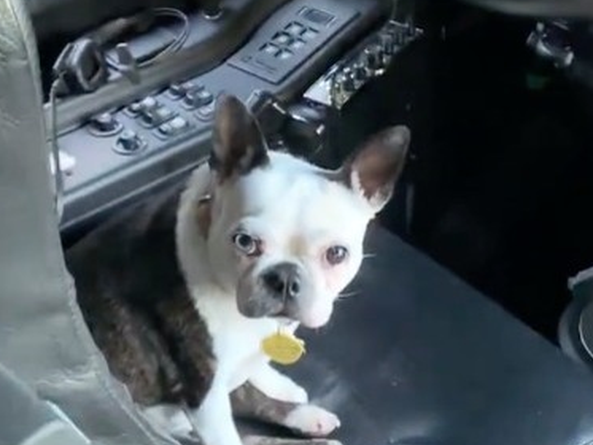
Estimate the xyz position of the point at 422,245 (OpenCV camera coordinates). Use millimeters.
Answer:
(180, 33, 1856)

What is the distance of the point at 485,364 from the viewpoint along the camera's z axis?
4.00 feet

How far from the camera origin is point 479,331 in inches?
49.3

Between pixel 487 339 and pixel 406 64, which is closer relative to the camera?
pixel 487 339

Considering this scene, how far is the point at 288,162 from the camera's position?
3.70 ft

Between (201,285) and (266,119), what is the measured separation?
1.12 ft

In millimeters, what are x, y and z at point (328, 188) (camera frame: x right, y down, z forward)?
(27, -29, 1102)

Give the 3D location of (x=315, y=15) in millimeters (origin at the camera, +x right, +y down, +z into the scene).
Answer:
(23, -250, 1550)

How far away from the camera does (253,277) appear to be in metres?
1.06

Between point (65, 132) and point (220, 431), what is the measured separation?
415mm

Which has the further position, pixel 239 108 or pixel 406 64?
pixel 406 64

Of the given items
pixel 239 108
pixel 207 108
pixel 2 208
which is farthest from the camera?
pixel 207 108

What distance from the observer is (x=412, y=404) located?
3.96 feet

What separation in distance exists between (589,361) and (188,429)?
54 cm

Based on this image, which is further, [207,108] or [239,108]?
[207,108]

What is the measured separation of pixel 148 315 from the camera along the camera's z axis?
3.76 feet

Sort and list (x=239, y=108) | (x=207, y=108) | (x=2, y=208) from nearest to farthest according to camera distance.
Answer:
1. (x=2, y=208)
2. (x=239, y=108)
3. (x=207, y=108)

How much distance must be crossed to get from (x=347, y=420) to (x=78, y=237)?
0.33 meters

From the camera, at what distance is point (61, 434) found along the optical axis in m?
0.66

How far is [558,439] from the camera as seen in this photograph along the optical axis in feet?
3.76

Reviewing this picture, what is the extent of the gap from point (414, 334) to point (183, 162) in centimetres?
31

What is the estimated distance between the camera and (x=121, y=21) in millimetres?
1522

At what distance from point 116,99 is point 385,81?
1.15 feet
